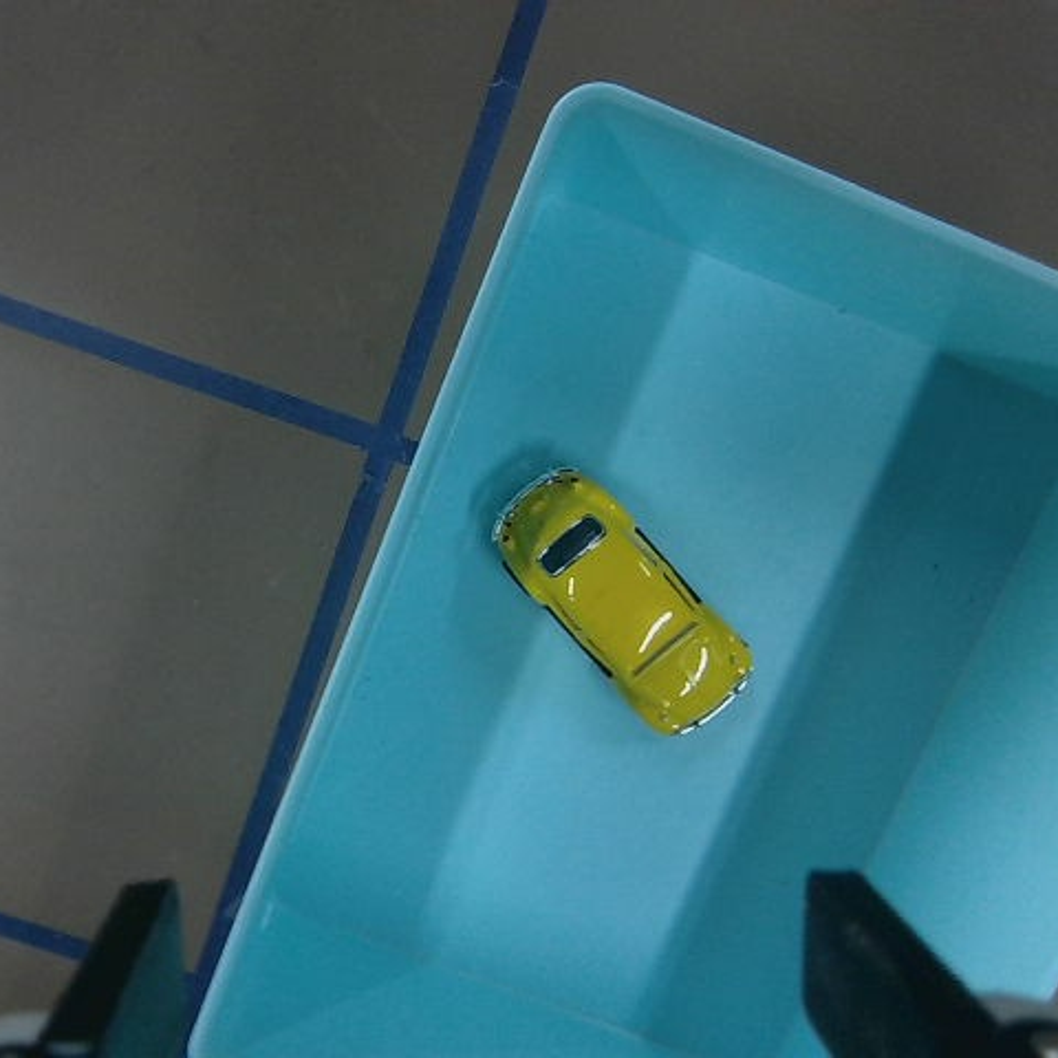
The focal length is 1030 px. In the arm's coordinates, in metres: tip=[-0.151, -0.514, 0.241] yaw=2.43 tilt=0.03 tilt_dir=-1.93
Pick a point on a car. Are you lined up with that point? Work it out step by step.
Car: pixel (569, 541)
Where the gripper would land: (450, 629)
Error right in the image ≈ 0.042 m
Error up in the image ≈ 0.036 m
Image right, in the arm's axes = (cos(yaw), sin(yaw)) = (cos(2.43), sin(2.43)) = (-0.757, 0.653)
Image up, in the arm's axes = (-sin(yaw), cos(yaw)) = (-0.653, -0.757)
Move = error right * image right + error up * image up = 0.042 * (-0.757, 0.653) + 0.036 * (-0.653, -0.757) = (-0.055, 0.000) m
Target = tip + move = (-0.151, -0.514) + (-0.055, 0.000) = (-0.206, -0.514) m
Length of the move = sqrt((-0.055)^2 + 0.000^2) = 0.055 m
Lined up (within 0.02 m)? 0.055 >= 0.02, so no
